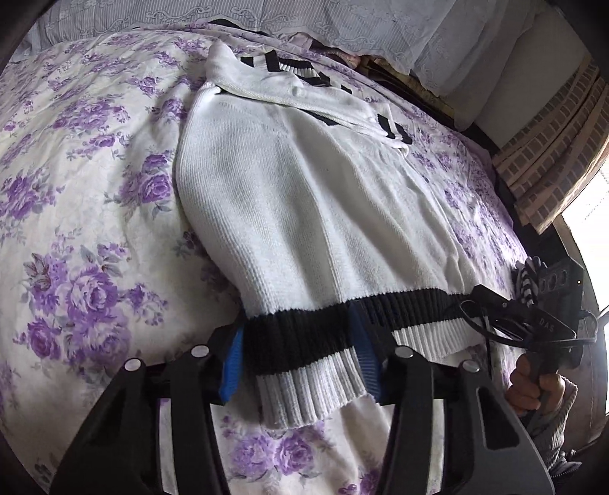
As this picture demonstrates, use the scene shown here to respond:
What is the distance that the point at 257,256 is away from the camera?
0.117 meters

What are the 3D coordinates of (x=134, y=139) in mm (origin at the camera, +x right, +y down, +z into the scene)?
(-132, -87, 133)

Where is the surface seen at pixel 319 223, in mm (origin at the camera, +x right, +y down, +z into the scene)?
(12, -17, 150)

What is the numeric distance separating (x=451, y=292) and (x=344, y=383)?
0.149 meters

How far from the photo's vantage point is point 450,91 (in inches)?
22.75

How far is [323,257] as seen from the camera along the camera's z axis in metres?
0.137

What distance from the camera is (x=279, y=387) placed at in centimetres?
9.0

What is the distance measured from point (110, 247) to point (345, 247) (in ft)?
0.472

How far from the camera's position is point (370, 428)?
98 millimetres

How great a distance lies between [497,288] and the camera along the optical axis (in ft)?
0.870

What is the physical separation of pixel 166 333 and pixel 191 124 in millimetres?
162

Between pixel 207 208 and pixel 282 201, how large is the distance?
52mm

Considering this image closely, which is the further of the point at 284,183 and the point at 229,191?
the point at 284,183

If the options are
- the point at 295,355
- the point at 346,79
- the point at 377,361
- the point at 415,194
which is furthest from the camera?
the point at 346,79

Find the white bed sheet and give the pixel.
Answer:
(88, 213)

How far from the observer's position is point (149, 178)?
12.1 cm

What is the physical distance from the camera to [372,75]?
545mm

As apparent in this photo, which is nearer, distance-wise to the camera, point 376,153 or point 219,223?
point 219,223
